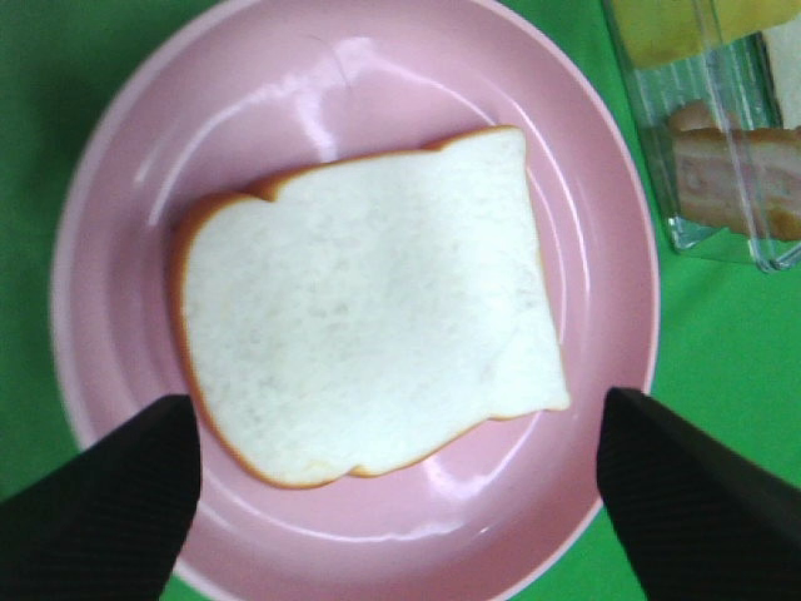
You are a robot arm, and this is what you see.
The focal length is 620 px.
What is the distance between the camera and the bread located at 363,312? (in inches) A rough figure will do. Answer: 8 inches
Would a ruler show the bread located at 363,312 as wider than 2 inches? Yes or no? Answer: yes
